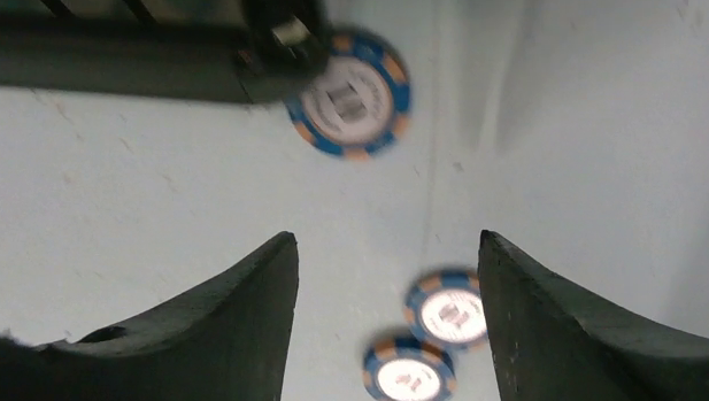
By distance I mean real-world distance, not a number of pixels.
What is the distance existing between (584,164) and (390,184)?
0.211 feet

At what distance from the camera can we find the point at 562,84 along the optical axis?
0.470 feet

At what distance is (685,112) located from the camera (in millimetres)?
141

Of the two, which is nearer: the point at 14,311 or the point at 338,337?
the point at 338,337

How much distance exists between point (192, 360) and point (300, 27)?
7.8 centimetres

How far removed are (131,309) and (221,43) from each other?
0.144 metres

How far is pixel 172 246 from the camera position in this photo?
7.92 inches

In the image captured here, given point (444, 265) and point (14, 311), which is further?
point (14, 311)

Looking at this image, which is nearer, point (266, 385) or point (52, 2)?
point (266, 385)

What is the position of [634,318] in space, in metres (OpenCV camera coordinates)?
(0.048, 0.020, 0.082)

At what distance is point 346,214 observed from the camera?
0.180 m

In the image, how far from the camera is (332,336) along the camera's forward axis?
214mm

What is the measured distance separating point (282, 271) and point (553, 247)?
104mm

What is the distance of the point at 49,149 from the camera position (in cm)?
18.6

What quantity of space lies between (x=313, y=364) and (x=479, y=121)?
0.443 ft

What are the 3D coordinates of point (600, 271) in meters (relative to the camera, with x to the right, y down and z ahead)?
(0.090, 0.026, 0.176)

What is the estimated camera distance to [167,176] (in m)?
0.184

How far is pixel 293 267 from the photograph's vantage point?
13.4 cm

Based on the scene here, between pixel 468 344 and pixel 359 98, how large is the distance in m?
0.114

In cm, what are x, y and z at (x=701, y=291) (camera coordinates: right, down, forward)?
(12.7, 3.3, 17.3)

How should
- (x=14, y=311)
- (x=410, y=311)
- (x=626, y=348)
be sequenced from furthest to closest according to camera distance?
(x=14, y=311) > (x=410, y=311) > (x=626, y=348)

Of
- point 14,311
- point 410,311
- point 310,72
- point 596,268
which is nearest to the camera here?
point 310,72

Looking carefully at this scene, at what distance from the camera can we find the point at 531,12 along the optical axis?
0.440ft
